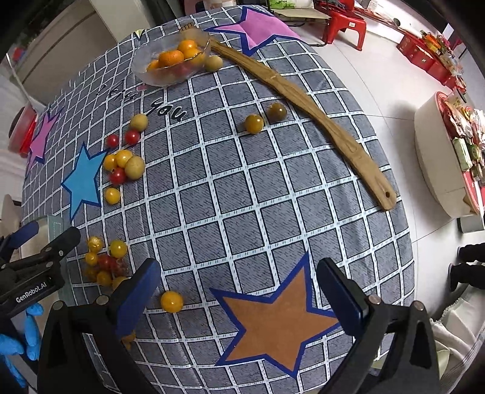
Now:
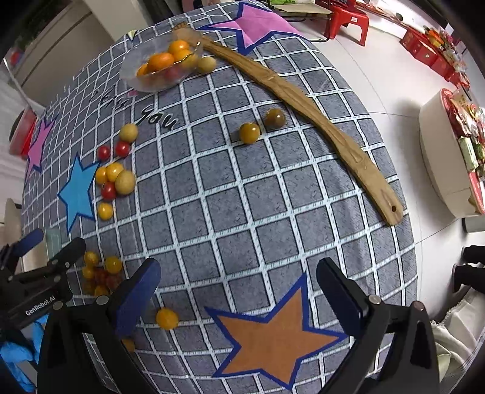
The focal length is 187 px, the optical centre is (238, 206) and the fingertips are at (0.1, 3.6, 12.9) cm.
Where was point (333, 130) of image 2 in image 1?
[330, 123]
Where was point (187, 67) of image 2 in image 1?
[196, 64]
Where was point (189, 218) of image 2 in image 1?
[197, 201]
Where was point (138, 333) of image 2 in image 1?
[140, 321]
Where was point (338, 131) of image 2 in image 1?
[334, 124]
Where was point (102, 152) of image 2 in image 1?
[111, 140]
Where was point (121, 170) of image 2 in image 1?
[131, 156]
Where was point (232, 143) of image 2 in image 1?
[238, 133]
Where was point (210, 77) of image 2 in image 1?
[217, 75]
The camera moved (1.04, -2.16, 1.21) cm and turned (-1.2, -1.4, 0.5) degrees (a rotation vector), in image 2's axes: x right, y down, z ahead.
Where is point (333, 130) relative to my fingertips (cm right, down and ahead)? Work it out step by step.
In image 1: (330, 123)
Lens distortion: too large to triangulate
Estimated depth: about 17.1 cm
Right of the camera: about 10.4 cm
Down from the camera: about -8.3 cm
Offset = (right, down, depth) - fingertips = (10.4, -8.3, 17.1) - (0.1, 3.6, 12.9) = (10.3, -11.9, 4.2) cm
Between the fingers? no
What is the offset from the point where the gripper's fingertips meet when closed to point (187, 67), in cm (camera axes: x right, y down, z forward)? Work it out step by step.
In image 1: (196, 64)
Lens distortion: too large to triangulate
Estimated depth: about 17.9 cm
Right of the camera: about -6.4 cm
Down from the camera: about -17.5 cm
Offset = (right, down, depth) - fingertips = (-6.4, -17.5, 17.9) - (0.1, 3.6, 12.9) = (-6.5, -21.1, 5.0) cm
Between the fingers? no
